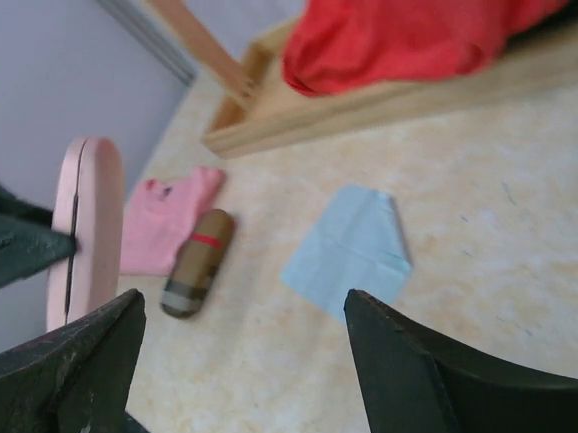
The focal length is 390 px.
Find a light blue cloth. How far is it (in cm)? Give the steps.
Pixel: (354, 247)
Edges: (322, 308), (393, 205)
Size in the image = sqrt((393 - 322)^2 + (308 - 205)^2) = 125 px
Actual size ≈ 12.6 cm
Distance from the camera = focal length * actual size / size in the image = 390 * 12.6 / 125 = 39.3 cm
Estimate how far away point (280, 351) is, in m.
0.40
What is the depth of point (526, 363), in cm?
26.2
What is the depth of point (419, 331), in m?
0.10
